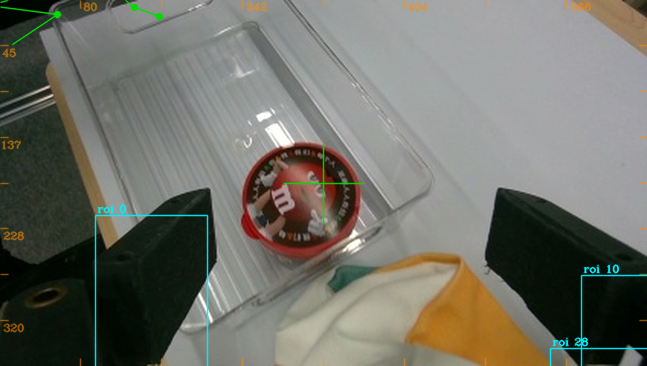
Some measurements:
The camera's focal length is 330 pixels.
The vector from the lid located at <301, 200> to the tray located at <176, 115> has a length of 179 millimetres.
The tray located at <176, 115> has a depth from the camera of 291 millimetres.
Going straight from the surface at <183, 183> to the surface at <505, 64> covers 315 millimetres.
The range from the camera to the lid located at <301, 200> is 175 millimetres.
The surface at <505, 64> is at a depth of 319 millimetres.
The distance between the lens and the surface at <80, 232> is 879 millimetres.
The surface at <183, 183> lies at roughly 264 millimetres from the camera.
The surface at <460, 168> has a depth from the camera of 274 millimetres.
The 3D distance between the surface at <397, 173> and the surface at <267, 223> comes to 137 millimetres.
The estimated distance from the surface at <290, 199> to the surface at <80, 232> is 954 millimetres.
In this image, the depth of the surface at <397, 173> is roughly 271 millimetres.
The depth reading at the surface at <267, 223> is 171 millimetres.
